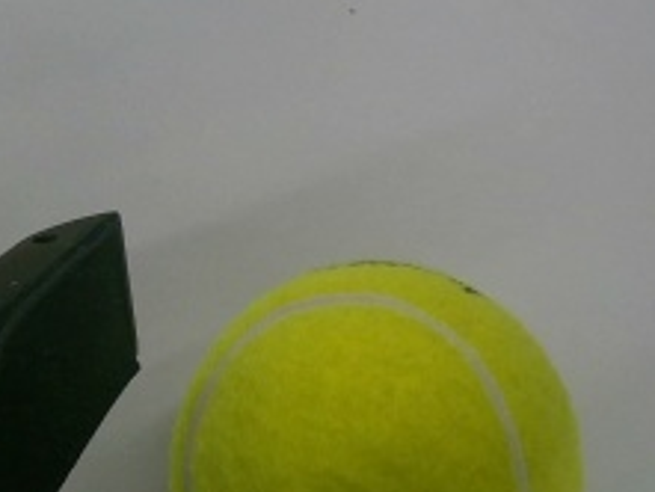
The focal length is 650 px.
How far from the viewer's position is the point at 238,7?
0.184 m

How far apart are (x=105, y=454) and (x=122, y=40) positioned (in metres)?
0.105

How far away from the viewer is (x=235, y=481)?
0.285ft

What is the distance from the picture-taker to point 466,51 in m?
0.195

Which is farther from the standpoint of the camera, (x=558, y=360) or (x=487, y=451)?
(x=558, y=360)

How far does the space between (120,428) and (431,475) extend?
0.264 ft

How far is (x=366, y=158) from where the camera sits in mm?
174

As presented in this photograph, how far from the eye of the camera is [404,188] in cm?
17.3

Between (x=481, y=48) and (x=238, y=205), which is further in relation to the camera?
(x=481, y=48)

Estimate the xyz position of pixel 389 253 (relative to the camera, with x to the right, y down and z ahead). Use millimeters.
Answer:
(16, 2, 165)

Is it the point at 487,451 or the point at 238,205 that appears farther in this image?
the point at 238,205

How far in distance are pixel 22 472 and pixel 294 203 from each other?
0.104 metres

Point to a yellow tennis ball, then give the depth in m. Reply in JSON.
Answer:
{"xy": [377, 425], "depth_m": 0.082}

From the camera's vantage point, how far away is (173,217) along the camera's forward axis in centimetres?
15.7

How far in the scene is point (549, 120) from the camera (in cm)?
19.2

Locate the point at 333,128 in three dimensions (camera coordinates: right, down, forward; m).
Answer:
(0.002, -0.032, 0.176)

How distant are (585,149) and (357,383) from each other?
0.138m

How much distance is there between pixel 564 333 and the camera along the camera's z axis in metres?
0.166
